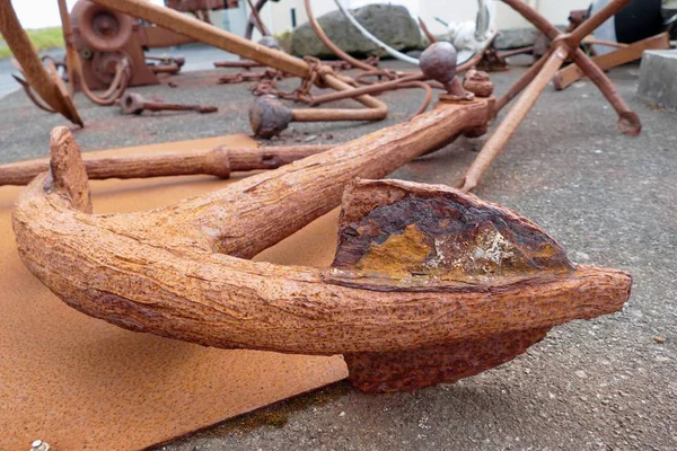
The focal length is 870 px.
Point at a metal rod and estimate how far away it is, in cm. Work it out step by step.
Position in the image: (512, 120)
Edges: (463, 189), (565, 47)
Apparent size = sqrt((565 - 463)^2 + (189 - 47)^2) = 175 px
Physical size ≈ 63.3 cm
Depth = focal length * physical size / apparent size = 870 * 63.3 / 175 = 314.7 cm
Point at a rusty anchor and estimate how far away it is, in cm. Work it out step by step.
Position in the image: (355, 306)
Edges: (17, 238), (626, 283)
Apparent size = sqrt((626 - 17)^2 + (283 - 238)^2) = 611 px
Physical size ≈ 130.1 cm
Depth = focal length * physical size / apparent size = 870 * 130.1 / 611 = 185.2 cm
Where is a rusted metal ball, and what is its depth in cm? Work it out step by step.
Position in the image: (439, 62)
Edges: (438, 42), (442, 83)
Apparent size = sqrt((442 - 438)^2 + (83 - 42)^2) = 41 px
Physical size ≈ 15.3 cm
Depth = focal length * physical size / apparent size = 870 * 15.3 / 41 = 324.7 cm
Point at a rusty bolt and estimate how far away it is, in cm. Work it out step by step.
Position in the image: (157, 106)
Edges: (120, 103), (218, 109)
Apparent size = sqrt((218 - 120)^2 + (109 - 103)^2) = 98 px
Physical size ≈ 53.5 cm
Depth = focal length * physical size / apparent size = 870 * 53.5 / 98 = 474.9 cm
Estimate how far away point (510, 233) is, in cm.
182.7
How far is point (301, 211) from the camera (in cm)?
241.6
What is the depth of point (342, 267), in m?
1.856
